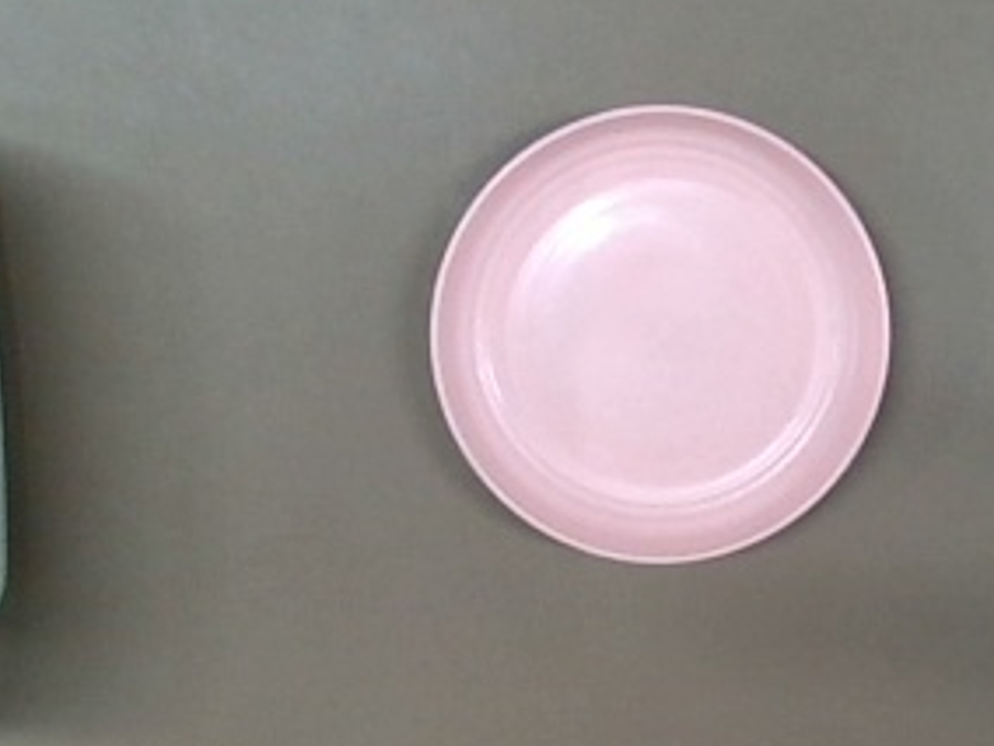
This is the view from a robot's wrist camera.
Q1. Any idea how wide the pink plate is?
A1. Roughly 20.2 cm.

